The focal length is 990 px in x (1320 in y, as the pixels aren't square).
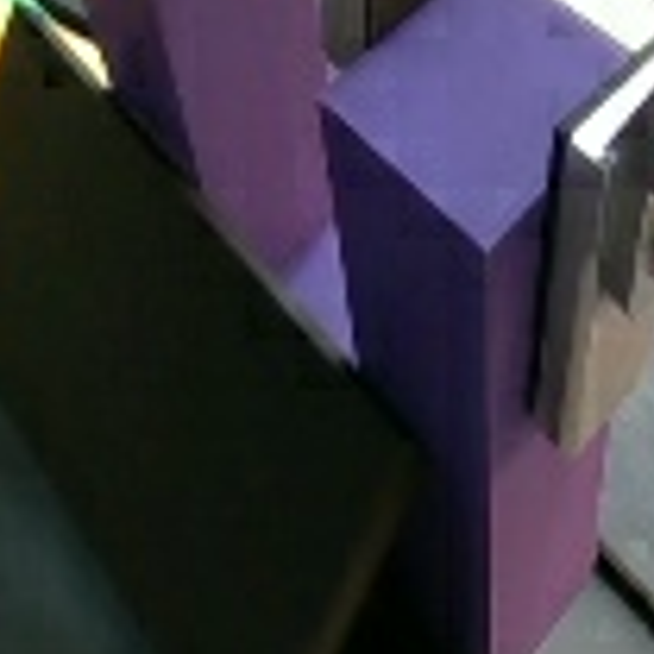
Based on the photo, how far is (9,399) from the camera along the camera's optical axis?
19.4cm

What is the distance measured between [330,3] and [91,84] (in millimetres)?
76

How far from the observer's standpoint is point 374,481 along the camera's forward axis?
0.459ft

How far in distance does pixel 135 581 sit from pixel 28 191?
64 mm

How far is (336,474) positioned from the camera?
144 millimetres

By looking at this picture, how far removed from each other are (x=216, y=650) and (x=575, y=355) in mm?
70

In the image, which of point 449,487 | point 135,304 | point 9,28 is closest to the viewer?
point 449,487

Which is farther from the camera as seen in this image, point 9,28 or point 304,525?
point 9,28

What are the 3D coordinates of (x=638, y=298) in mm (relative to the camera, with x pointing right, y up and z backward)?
(35, 2, -110)

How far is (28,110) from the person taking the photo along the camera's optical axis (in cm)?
20.0

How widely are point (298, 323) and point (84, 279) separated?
0.05 m

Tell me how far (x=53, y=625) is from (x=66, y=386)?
0.136 ft

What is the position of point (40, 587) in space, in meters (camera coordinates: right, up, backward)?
(-0.045, -0.031, -0.158)

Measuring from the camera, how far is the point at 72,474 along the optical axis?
0.592 ft

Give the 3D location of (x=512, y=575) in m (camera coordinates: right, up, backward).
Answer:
(0.029, -0.029, -0.151)

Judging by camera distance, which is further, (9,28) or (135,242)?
(9,28)

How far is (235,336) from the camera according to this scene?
0.16 m

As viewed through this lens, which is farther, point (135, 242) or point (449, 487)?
point (135, 242)

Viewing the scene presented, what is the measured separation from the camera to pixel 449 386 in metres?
0.13

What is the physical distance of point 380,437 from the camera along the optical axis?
0.14 m

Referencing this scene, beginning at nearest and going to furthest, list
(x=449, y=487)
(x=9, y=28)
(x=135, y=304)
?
(x=449, y=487)
(x=135, y=304)
(x=9, y=28)

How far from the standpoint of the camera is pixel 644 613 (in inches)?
13.73

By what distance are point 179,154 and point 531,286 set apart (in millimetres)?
75
